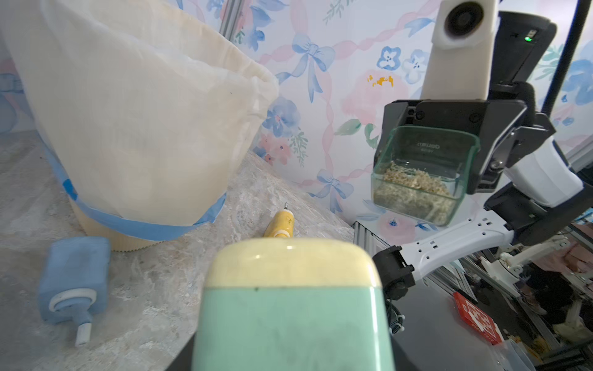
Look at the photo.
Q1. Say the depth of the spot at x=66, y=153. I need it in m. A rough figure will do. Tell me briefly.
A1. In this image, the depth of the spot at x=66, y=153 is roughly 0.23 meters.

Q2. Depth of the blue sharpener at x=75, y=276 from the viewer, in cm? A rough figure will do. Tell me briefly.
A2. The distance between the lens and the blue sharpener at x=75, y=276 is 22 centimeters.

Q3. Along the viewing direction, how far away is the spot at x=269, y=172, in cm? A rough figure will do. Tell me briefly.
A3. The range from the camera to the spot at x=269, y=172 is 73 centimeters.

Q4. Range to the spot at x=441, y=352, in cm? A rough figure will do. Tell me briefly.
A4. From the lens, the spot at x=441, y=352 is about 52 centimeters away.

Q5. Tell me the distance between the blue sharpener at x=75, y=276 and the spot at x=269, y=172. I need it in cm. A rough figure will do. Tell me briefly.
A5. The distance from the blue sharpener at x=75, y=276 to the spot at x=269, y=172 is 55 centimeters.

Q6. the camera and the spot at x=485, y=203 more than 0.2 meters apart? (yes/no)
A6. yes

